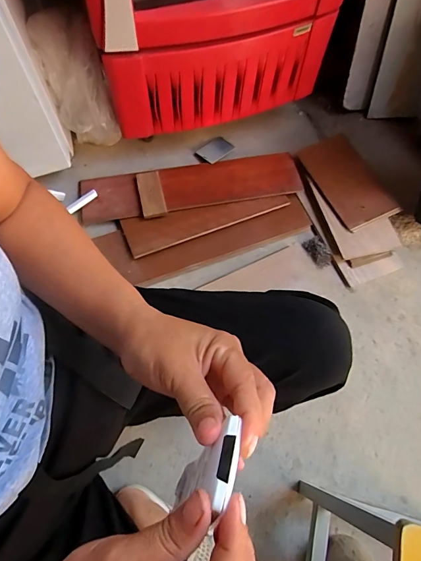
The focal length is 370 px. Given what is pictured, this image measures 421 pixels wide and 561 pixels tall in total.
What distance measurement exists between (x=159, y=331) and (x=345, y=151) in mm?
1002

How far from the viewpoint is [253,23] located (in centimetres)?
78.4

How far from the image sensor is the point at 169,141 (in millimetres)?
1088

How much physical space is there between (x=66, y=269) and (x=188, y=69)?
69.9 centimetres

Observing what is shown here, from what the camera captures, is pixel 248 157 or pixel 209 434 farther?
pixel 248 157

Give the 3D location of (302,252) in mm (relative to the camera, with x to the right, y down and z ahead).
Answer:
(246, -75, 990)

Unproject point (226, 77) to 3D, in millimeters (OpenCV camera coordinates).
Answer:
(38, -485, 871)

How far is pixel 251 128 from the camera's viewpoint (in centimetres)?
114.4

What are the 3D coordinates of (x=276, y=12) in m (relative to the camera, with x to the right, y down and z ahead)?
(0.143, -0.582, 0.790)

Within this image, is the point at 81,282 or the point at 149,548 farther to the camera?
the point at 81,282

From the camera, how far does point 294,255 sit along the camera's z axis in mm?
991

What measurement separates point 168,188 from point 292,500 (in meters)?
0.798

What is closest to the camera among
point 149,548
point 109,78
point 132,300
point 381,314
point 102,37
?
point 149,548

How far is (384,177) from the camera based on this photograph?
1.026 m

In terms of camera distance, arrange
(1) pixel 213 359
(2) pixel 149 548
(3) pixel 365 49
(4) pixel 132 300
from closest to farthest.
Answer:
(2) pixel 149 548 → (1) pixel 213 359 → (4) pixel 132 300 → (3) pixel 365 49

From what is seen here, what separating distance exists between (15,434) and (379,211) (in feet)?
3.198

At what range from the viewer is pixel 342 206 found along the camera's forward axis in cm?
99.7

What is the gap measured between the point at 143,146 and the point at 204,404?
98.5cm

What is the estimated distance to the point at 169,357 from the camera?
0.834 ft

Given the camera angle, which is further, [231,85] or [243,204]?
[243,204]

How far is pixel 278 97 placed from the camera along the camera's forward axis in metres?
1.019

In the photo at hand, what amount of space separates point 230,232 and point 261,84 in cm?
38.2

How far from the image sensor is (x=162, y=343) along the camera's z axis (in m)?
0.262
